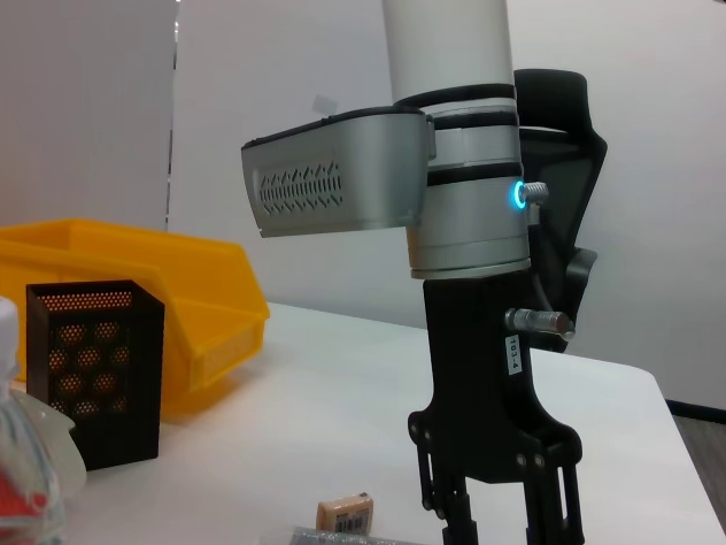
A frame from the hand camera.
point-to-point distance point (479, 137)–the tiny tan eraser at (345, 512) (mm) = 230
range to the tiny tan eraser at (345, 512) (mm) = 393
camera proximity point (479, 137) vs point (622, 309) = point (479, 137)
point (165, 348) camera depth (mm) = 512
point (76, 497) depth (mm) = 422
